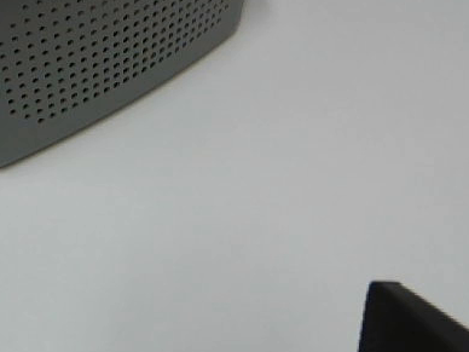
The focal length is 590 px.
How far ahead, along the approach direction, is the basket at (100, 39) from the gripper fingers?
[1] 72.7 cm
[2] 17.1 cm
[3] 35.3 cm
3
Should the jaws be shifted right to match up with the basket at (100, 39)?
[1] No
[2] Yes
1
